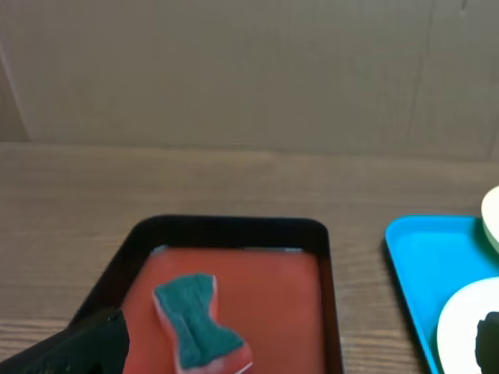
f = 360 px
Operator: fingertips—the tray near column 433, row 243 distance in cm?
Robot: 34.0 cm.
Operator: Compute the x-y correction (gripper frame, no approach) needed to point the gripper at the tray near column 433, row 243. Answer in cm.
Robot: Right by 14.6 cm; down by 14.7 cm.
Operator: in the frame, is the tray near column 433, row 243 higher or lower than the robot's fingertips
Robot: Higher.
